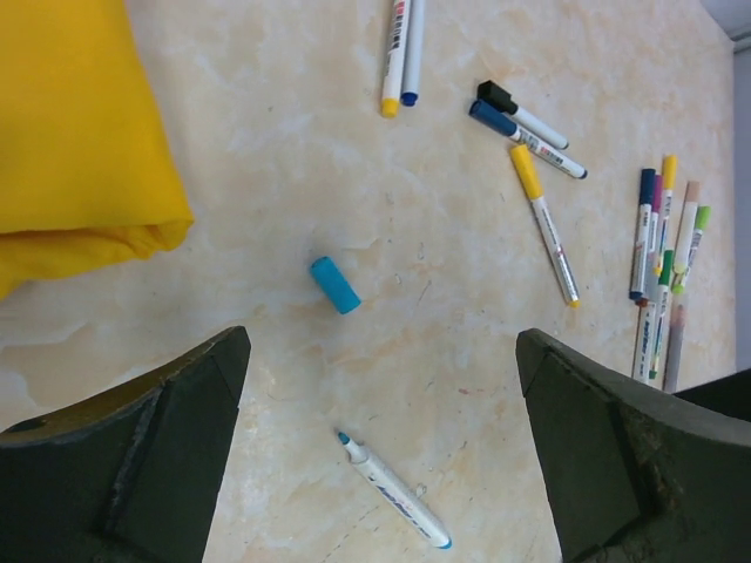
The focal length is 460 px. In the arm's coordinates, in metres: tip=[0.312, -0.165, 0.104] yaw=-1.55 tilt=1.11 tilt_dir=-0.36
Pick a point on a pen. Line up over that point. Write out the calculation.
Pen: pixel (520, 155)
Spot straight below the gripper: (273, 339)
Gap right in the picture: about 0.182 m
Gap up in the picture: about 0.131 m
Picture right, in the arm's axes = (cos(yaw), sin(yaw)) = (cos(-1.55), sin(-1.55)) = (0.021, -1.000)
Picture up, in the arm's axes = (-sin(yaw), cos(yaw)) = (1.000, 0.021)
Move = gap right * picture right + gap up * picture up = 0.182 * (0.021, -1.000) + 0.131 * (1.000, 0.021) = (0.135, -0.179) m
Goal = tip + move = (0.312, -0.165) + (0.135, -0.179) = (0.447, -0.344) m
Distance to move = sqrt(0.135^2 + (-0.179)^2) = 0.224 m
Lined up before the move (within 0.02 m)? 0.224 >= 0.02, so no
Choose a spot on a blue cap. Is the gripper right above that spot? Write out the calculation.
Blue cap: pixel (484, 112)
Spot straight below the gripper: (273, 339)
Gap right in the picture: about 0.139 m
Gap up in the picture: about 0.151 m
Picture right, in the arm's axes = (cos(yaw), sin(yaw)) = (cos(-1.55), sin(-1.55)) = (0.021, -1.000)
Picture up, in the arm's axes = (-sin(yaw), cos(yaw)) = (1.000, 0.021)
Move = gap right * picture right + gap up * picture up = 0.139 * (0.021, -1.000) + 0.151 * (1.000, 0.021) = (0.154, -0.136) m
Goal = tip + move = (0.312, -0.165) + (0.154, -0.136) = (0.466, -0.301) m
Distance to move = sqrt(0.154^2 + (-0.136)^2) = 0.205 m
Lined up (within 0.02 m)? 0.205 >= 0.02, so no
